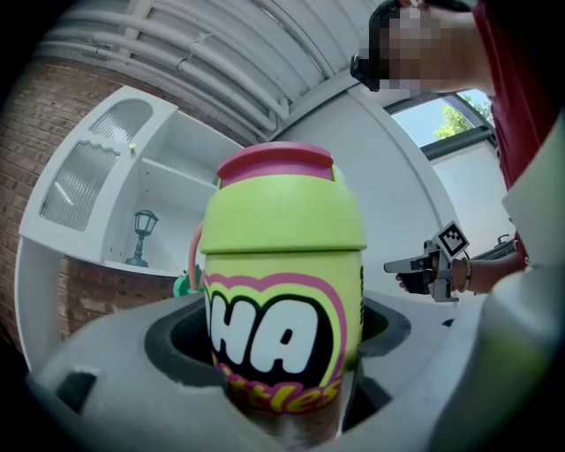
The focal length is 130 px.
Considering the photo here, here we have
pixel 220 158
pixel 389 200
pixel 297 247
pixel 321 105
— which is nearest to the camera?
pixel 297 247

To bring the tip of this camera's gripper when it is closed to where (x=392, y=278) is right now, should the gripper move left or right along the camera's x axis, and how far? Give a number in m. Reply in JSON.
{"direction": "right", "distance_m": 0.506}

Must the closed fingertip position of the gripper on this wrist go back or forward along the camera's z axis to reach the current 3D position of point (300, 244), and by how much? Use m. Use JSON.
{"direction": "back", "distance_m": 0.053}

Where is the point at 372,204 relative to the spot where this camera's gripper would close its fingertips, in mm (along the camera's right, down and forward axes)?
(488, -166, 536)

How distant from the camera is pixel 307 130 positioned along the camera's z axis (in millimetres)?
1147

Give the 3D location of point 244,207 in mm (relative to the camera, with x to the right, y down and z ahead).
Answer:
(-18, -8, 63)

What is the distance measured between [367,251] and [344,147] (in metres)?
0.726

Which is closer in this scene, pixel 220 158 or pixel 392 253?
pixel 392 253

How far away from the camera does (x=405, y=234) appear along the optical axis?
19.69 inches

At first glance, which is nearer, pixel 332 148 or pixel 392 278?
pixel 392 278

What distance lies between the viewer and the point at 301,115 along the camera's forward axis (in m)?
1.167

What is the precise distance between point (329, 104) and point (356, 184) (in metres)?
1.001

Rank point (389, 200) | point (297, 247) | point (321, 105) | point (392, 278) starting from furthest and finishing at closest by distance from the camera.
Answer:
point (321, 105)
point (389, 200)
point (392, 278)
point (297, 247)

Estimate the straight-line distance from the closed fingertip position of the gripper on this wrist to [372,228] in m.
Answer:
0.694

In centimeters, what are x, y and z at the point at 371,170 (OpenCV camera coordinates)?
(53.1, -32.4, 68.1)

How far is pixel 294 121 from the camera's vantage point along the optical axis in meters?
1.235

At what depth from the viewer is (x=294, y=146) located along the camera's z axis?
0.224 feet

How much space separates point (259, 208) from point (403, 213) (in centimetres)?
76.6

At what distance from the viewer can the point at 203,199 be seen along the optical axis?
20.54 inches

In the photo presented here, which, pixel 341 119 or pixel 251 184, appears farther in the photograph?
pixel 341 119

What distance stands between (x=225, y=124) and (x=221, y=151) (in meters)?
0.753

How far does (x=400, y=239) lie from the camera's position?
0.513 metres

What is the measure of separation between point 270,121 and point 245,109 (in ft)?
0.832

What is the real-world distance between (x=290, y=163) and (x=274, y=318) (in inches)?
3.11

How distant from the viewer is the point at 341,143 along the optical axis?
859 mm

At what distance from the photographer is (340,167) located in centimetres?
83.0

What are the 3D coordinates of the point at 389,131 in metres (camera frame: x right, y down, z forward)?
(0.683, -0.599, 0.606)
